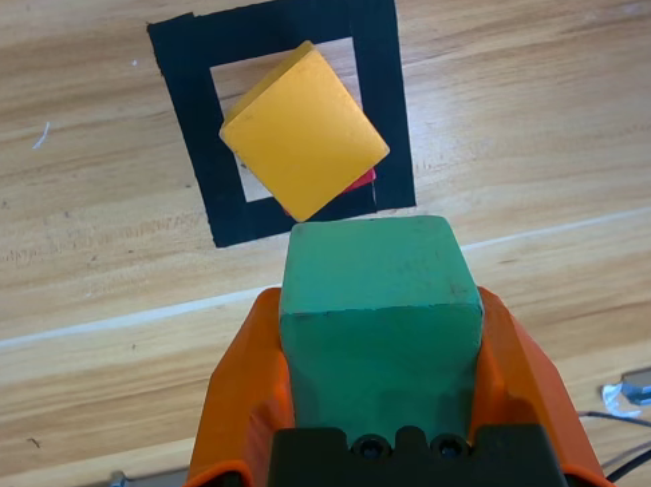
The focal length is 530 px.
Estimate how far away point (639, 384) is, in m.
0.324
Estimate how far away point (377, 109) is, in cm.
24.0
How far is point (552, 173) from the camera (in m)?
0.265
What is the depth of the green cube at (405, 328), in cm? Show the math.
Real span ≈ 4.3 cm
Edge pixels: (282, 333), (484, 326)
Span in pixels = √((484 - 282)² + (333 - 326)²) = 202 px
Distance from the camera = focal length · real span / span in pixels = 530 · 4.3 / 202 = 11.3 cm
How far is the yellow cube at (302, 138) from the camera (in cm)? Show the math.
Real span ≈ 3.8 cm
Edge pixels: (256, 176), (352, 99)
Span in pixels = √((352 - 256)² + (176 - 99)²) = 123 px
Distance from the camera = focal length · real span / span in pixels = 530 · 3.8 / 123 = 16.4 cm
